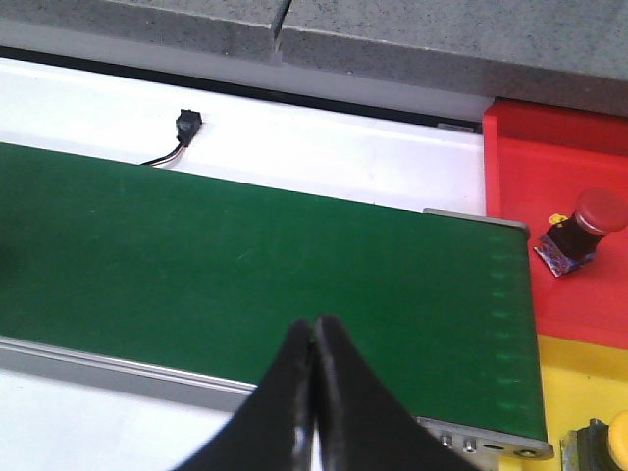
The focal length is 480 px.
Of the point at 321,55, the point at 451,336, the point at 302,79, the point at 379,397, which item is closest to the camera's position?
the point at 379,397

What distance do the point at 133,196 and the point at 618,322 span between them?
0.39 meters

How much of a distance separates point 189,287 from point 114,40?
317 mm

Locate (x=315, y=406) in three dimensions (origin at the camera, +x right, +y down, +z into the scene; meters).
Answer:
(0.001, 0.034, 0.090)

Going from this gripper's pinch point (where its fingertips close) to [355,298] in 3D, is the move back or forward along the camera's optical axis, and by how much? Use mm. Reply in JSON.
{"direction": "forward", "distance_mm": 204}

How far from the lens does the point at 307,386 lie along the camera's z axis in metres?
0.08

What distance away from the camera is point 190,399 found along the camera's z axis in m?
0.33

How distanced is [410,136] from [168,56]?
26.8 centimetres

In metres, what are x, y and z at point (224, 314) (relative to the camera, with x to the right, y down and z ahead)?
(-0.056, 0.058, 0.309)

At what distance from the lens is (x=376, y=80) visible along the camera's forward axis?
0.49 meters

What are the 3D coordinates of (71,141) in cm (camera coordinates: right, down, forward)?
(-23.6, -8.1, 47.8)

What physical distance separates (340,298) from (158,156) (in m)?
0.26

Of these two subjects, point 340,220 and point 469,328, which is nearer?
point 469,328

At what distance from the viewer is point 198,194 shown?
0.36 metres

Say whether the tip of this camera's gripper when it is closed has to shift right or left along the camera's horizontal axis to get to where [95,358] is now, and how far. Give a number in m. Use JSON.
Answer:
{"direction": "left", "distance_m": 0.131}

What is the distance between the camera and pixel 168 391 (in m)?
0.32

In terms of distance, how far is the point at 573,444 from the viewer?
0.32 m

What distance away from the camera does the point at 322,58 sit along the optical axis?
18.31 inches

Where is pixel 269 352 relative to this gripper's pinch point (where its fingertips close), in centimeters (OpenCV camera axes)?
(-2.9, 4.7, 17.9)

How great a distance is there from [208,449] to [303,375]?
0.96 inches

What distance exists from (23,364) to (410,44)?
39.9 cm

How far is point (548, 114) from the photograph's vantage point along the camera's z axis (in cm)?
47.8

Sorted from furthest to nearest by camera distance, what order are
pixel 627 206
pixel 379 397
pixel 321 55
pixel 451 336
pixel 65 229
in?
pixel 321 55
pixel 627 206
pixel 65 229
pixel 451 336
pixel 379 397

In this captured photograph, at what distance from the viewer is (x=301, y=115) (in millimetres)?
520

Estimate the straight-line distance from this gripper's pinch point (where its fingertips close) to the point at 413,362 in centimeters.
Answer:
19.7

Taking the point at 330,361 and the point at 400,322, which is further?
the point at 400,322

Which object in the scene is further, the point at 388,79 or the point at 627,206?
the point at 388,79
